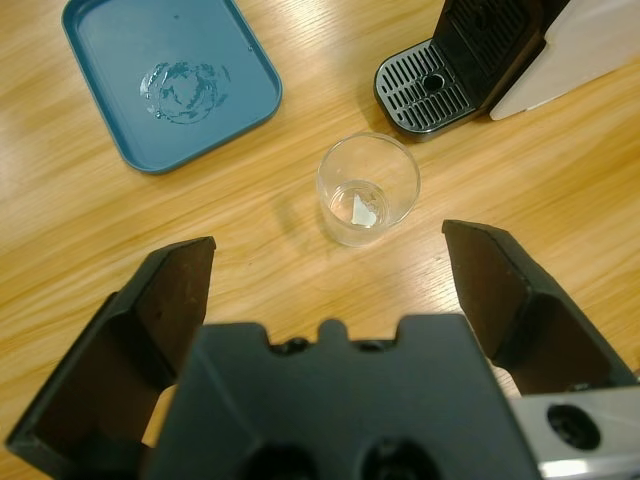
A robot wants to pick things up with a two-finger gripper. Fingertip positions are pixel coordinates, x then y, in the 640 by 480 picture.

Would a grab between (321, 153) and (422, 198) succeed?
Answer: Yes

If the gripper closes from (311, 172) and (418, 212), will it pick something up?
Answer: Yes

